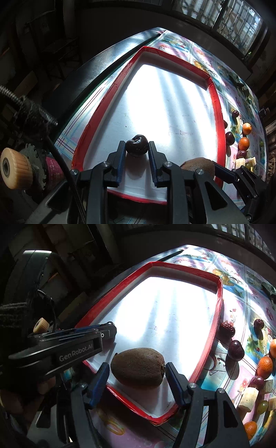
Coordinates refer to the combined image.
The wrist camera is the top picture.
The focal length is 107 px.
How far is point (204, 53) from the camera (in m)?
0.380
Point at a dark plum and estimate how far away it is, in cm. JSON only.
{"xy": [137, 145], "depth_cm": 11.6}
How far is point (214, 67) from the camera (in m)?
0.348
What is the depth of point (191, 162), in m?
0.109
